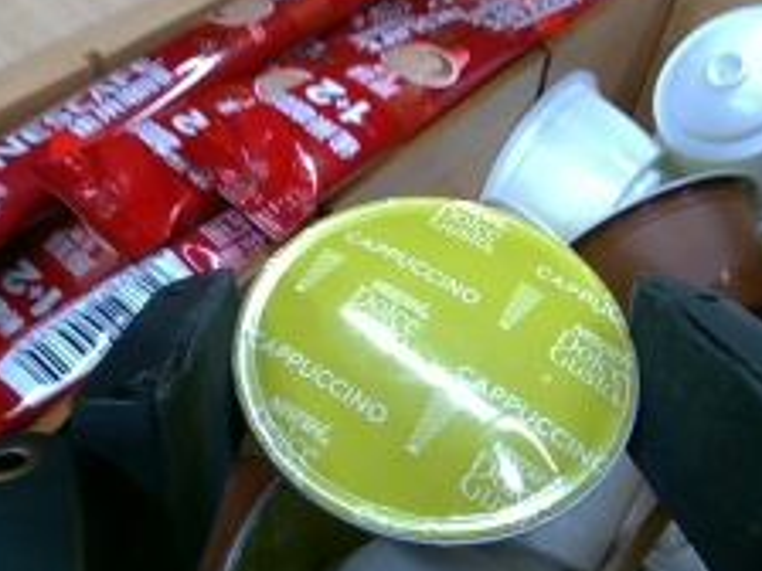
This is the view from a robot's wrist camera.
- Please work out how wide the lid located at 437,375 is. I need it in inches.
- Roughly 1.8 in.
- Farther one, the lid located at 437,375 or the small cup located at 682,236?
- The small cup lies farther out.
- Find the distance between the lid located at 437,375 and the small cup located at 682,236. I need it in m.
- Just about 0.089 m.
